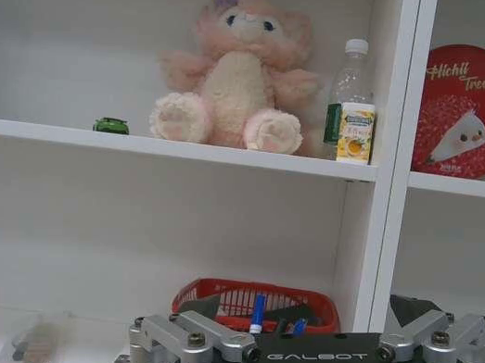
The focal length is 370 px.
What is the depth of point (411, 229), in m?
0.682
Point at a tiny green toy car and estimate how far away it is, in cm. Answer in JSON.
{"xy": [107, 124], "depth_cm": 47.7}
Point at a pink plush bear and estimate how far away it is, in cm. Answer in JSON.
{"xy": [235, 87], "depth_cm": 53.2}
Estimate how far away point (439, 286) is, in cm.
69.4
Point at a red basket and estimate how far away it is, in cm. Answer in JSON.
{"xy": [236, 295], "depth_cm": 69.2}
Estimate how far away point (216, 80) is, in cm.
54.2
